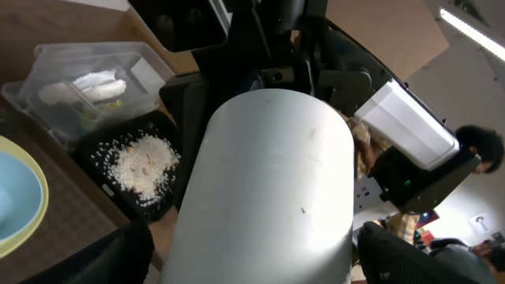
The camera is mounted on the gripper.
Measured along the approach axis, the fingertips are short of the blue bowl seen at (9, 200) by 6.9 in.
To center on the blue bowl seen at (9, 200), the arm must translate left.
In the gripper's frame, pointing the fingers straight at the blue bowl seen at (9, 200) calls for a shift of 11.7 in to the left and 5.0 in down.
